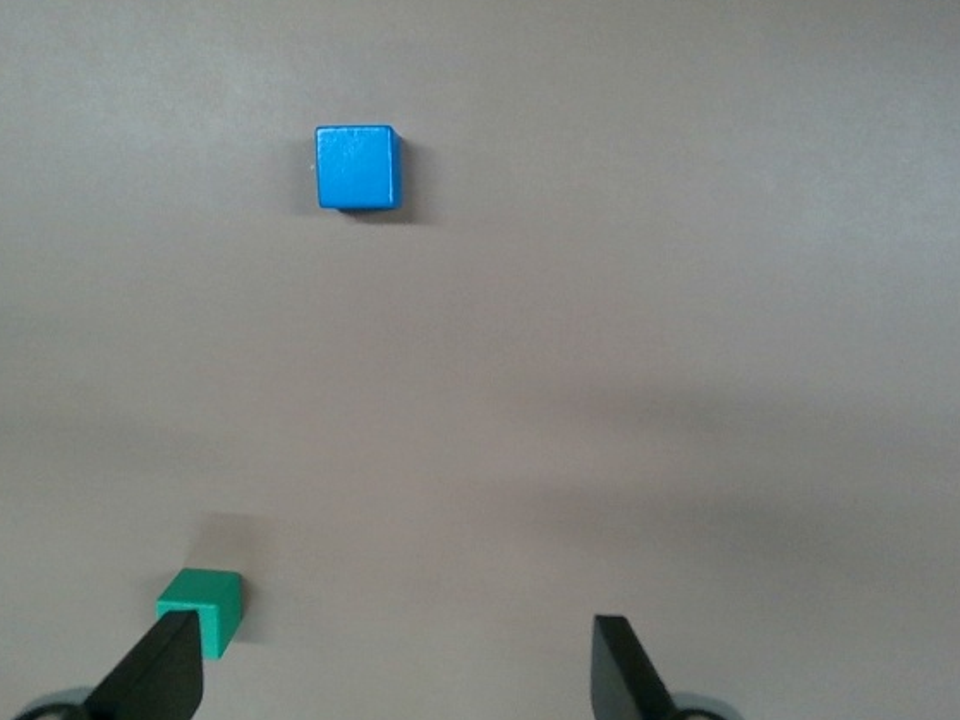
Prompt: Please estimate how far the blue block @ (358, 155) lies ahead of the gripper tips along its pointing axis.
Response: About 277mm

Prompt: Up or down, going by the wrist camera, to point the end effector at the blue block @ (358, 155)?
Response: Up

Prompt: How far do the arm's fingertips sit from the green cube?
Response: About 417mm

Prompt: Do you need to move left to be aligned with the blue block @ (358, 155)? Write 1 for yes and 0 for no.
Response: 1

